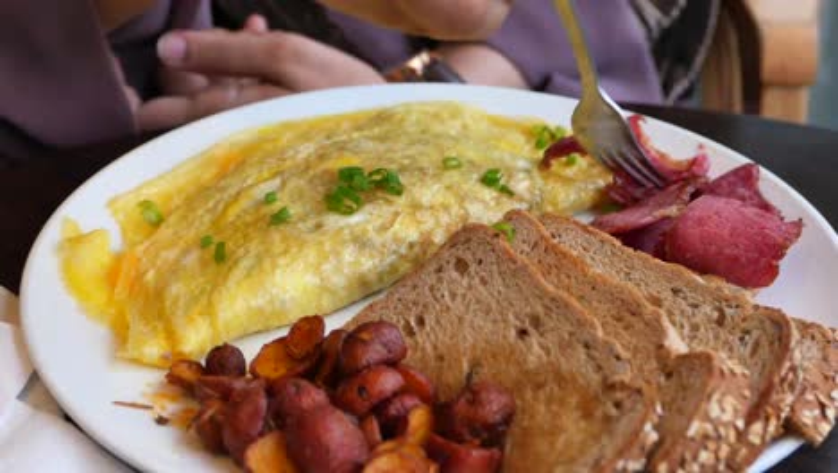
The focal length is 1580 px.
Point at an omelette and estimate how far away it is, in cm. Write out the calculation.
Location: (307, 221)
Endpoints: (70, 291), (586, 156)
Size in pixels = sqrt((586 - 70)^2 + (291 - 156)^2) = 533 px
Actual size ≈ 21.0 cm
Depth = focal length * actual size / size in pixels = 1580 * 21.0 / 533 = 62.3 cm
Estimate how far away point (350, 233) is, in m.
0.610
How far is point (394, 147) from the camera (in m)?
0.662
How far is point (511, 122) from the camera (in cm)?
70.6
